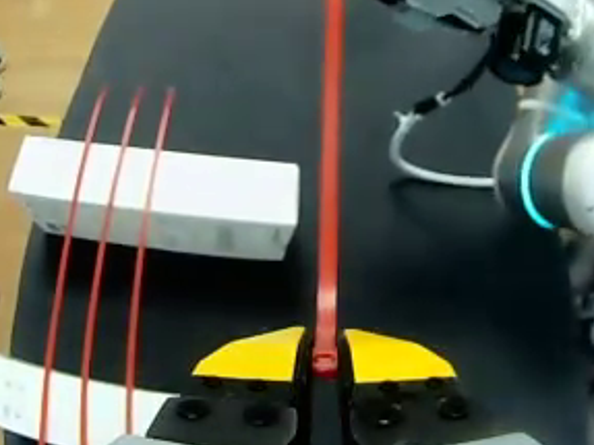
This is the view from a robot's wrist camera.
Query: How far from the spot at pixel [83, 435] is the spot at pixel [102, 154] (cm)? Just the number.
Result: 25.2
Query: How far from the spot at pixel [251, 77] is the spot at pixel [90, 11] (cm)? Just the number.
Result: 146.0
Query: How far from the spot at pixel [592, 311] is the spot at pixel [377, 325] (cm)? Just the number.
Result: 94.5
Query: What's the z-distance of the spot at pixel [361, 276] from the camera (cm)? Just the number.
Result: 49.4
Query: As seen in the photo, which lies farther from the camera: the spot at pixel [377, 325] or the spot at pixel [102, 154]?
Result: spot at pixel [377, 325]
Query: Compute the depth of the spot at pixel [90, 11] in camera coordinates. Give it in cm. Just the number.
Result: 156.9
